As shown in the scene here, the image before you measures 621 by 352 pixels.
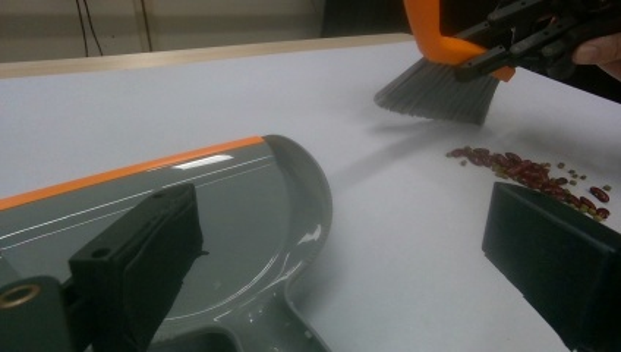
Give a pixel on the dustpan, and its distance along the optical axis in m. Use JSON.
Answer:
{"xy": [242, 220], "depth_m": 0.201}

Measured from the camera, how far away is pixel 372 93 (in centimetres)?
38.4

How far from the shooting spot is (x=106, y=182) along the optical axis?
0.21m

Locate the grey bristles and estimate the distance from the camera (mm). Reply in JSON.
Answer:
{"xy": [435, 91], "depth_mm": 324}

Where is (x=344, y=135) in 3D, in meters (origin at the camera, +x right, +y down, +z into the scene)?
(0.032, -0.038, 0.300)

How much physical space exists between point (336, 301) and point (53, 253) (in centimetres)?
15.0

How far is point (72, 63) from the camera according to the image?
0.37m

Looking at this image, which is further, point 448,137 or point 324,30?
point 324,30

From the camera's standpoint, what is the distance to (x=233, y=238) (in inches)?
7.49

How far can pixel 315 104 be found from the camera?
33.9 centimetres

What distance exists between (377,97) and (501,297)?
22.0cm

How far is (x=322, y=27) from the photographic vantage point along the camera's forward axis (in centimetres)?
163.4

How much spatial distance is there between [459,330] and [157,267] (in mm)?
159

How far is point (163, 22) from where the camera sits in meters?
1.29

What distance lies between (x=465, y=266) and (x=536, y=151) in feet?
0.68

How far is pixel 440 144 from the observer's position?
1.022 ft

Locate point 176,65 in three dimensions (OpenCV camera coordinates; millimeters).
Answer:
(-155, -128, 366)

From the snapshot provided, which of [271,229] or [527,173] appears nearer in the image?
[271,229]

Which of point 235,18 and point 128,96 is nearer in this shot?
point 128,96
